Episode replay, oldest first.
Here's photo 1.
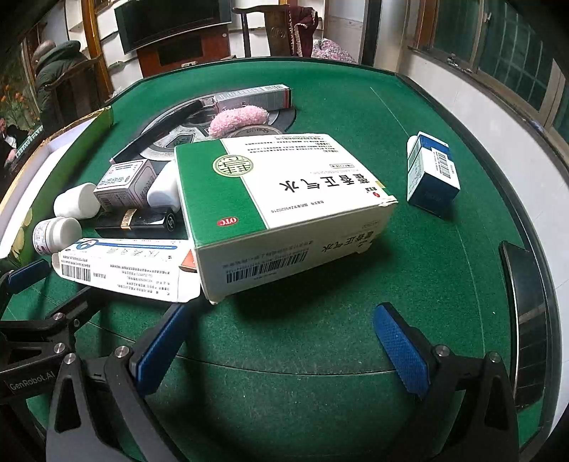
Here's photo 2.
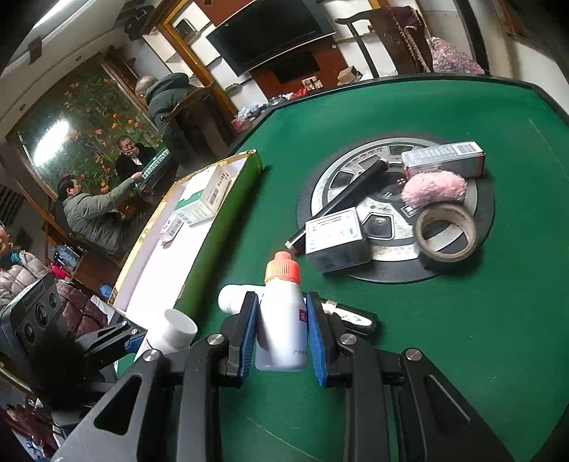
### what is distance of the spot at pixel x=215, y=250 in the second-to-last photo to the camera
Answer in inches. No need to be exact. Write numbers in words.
Three inches.

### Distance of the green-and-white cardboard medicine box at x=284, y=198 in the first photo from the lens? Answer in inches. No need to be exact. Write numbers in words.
Three inches.

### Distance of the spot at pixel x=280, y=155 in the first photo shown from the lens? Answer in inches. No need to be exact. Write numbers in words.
Four inches.

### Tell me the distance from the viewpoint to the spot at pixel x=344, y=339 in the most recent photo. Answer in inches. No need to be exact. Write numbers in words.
Three inches.

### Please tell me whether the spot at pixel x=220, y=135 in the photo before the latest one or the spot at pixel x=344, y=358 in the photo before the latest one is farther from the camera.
The spot at pixel x=220, y=135 in the photo before the latest one.

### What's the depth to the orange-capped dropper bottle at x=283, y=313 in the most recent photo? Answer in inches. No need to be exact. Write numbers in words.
Four inches.

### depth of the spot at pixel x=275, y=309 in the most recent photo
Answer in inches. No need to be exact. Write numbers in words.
Four inches.

